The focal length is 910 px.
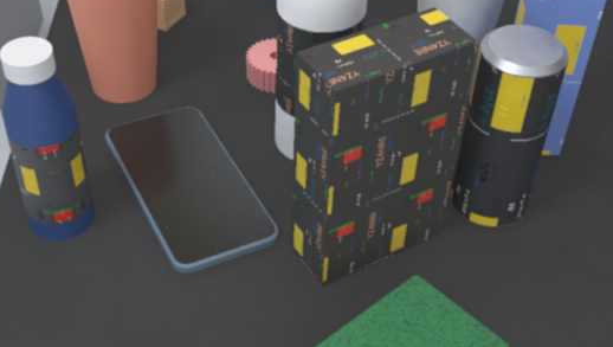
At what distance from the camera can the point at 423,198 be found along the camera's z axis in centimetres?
58.7

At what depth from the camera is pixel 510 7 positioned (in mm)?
845

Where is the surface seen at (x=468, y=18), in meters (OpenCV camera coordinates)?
(0.118, -0.114, 0.681)

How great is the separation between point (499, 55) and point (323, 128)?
0.404 feet

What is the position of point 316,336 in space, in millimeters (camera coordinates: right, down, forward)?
(6, 100, 558)

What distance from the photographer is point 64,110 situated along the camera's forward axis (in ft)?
1.817

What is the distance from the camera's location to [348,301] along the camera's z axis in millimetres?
580

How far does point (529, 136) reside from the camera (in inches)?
22.71

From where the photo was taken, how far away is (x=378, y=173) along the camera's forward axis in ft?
1.790

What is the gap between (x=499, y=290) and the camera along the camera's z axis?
591 mm

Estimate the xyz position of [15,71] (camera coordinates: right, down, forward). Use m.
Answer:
(-0.168, -0.059, 0.527)

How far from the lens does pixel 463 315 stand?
0.522 metres

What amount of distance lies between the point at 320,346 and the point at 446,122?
15.5cm

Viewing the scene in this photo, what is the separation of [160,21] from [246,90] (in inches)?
4.55

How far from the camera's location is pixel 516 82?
1.799 ft
